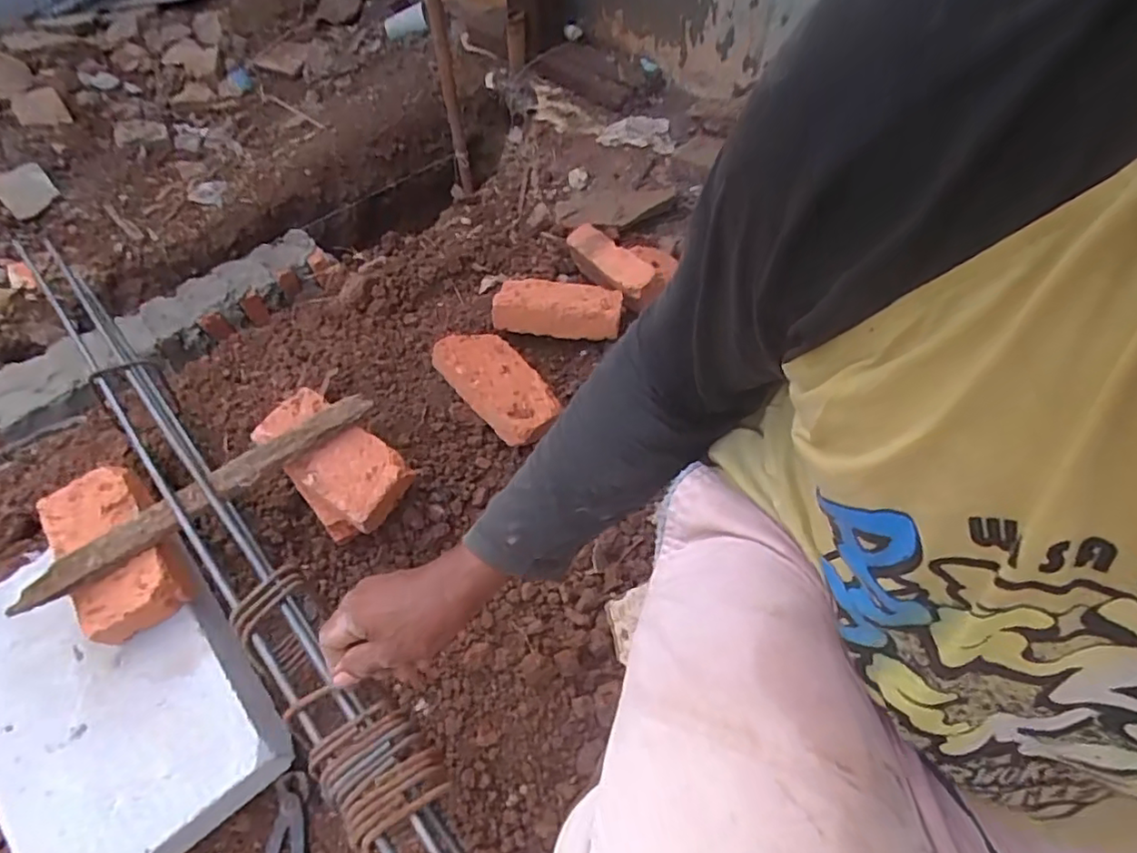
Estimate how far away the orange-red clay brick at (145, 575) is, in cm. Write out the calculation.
Edges: (76, 479), (147, 629)
Real size ≈ 15.6 cm
Size in the image = √((147 - 76)² + (629 - 479)²) = 166 px
Focal length ≈ 620 px
Depth = focal length × real size / size in the image = 620 × 15.6 / 166 = 58.3 cm
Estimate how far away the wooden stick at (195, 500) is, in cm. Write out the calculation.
Edges: (6, 610), (372, 401)
Real size ≈ 40.1 cm
Size in the image = √((372 - 6)² + (610 - 401)²) = 421 px
Depth = focal length × real size / size in the image = 620 × 40.1 / 421 = 59.1 cm
